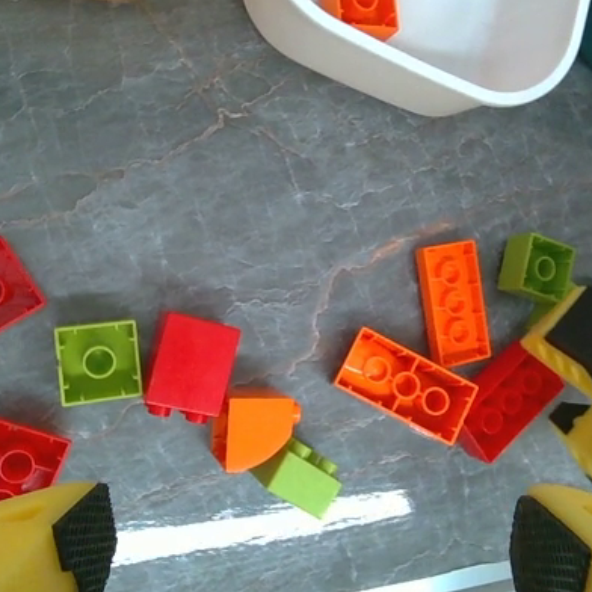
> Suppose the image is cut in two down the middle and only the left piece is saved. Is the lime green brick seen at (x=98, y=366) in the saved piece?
yes
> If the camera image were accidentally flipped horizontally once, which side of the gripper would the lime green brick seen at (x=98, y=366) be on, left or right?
right
